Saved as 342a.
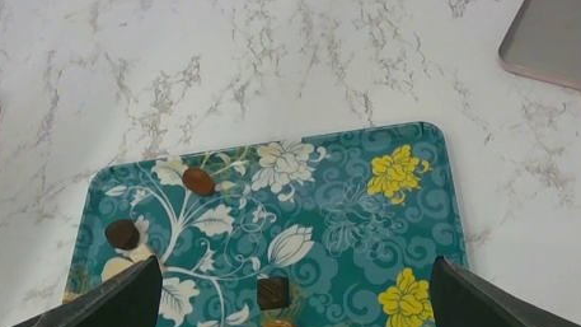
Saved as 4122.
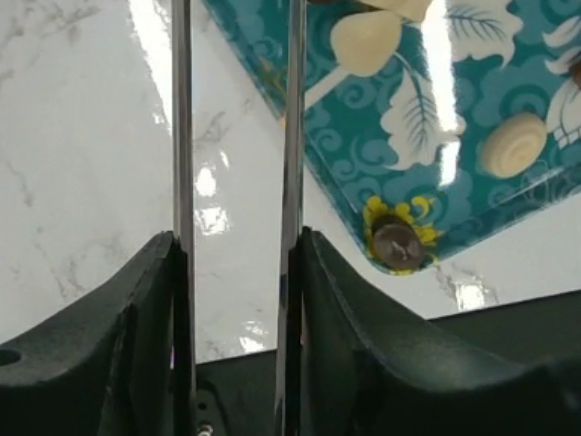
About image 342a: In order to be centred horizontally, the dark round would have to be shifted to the right.
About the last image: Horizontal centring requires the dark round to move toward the left.
